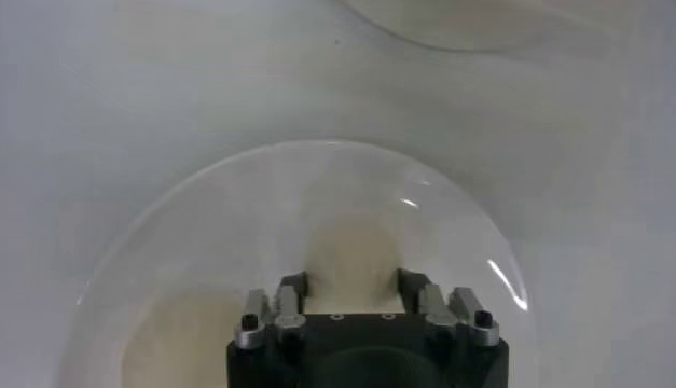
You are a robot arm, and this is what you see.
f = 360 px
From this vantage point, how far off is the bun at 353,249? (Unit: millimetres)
259 mm
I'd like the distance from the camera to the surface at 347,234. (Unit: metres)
0.251 m
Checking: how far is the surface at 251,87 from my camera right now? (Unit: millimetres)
243 mm
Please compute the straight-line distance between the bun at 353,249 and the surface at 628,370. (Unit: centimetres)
27.6 cm
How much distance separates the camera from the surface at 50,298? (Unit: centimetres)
21.9 cm
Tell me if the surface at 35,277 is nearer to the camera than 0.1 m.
no
